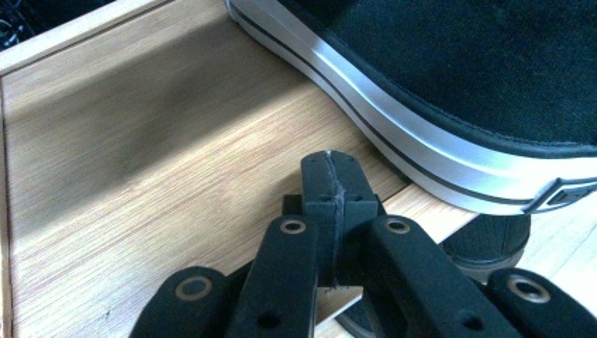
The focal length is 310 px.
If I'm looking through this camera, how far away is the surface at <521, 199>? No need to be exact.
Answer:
About 97 mm.
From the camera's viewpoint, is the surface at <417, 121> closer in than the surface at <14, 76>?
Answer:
Yes.
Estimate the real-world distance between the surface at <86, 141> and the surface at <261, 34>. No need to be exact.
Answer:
About 100 mm.
